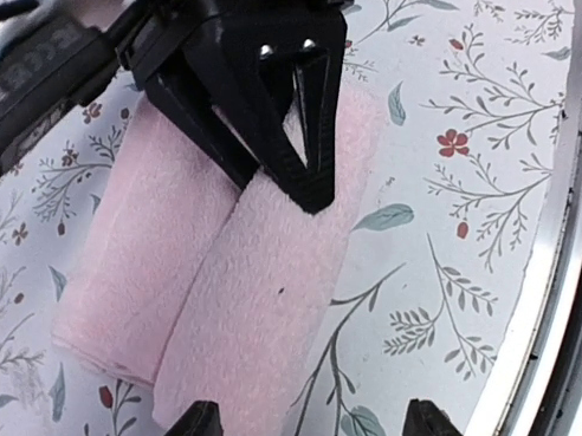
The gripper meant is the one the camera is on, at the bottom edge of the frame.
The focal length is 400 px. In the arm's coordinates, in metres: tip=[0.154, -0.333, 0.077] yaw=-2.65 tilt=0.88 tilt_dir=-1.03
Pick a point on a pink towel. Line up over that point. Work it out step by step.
Pink towel: at (259, 298)
Spot straight below the gripper: (324, 408)
Error right in the picture: about -0.019 m
Error up in the picture: about 0.037 m
Picture right, in the arm's axes = (cos(yaw), sin(yaw)) = (cos(-2.65), sin(-2.65)) = (-0.882, -0.472)
Picture up, in the arm's axes = (-sin(yaw), cos(yaw)) = (0.472, -0.882)
Move = error right * picture right + error up * picture up = -0.019 * (-0.882, -0.472) + 0.037 * (0.472, -0.882) = (0.034, -0.024) m
Goal = tip + move = (0.154, -0.333) + (0.034, -0.024) = (0.188, -0.357) m
Distance to move = sqrt(0.034^2 + (-0.024)^2) = 0.042 m
Lined up to begin with (within 0.02 m)? 0.042 >= 0.02, so no
